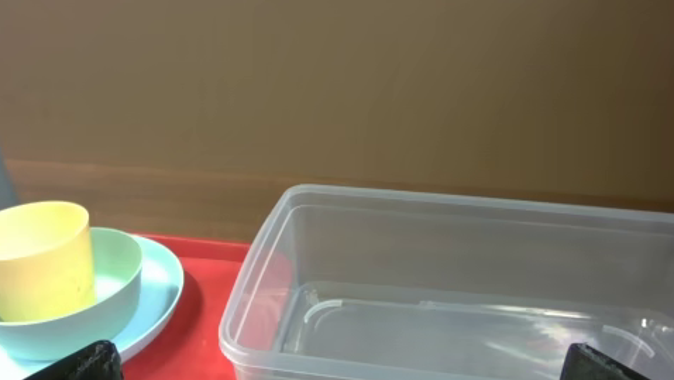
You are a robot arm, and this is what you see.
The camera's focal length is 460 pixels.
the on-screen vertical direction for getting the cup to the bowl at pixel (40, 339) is down
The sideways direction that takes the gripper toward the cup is left.
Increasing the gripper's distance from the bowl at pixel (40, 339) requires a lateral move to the right.
